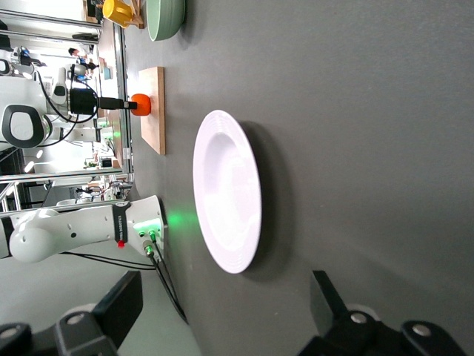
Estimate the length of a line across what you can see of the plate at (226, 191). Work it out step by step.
Actual size ~ 21.0 cm
Edges: (216, 110), (239, 273)
Size in the image = sqrt((239 - 216)**2 + (273 - 110)**2) = 165 px
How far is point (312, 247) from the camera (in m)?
0.283
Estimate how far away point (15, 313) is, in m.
0.809
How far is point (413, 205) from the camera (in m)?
0.188
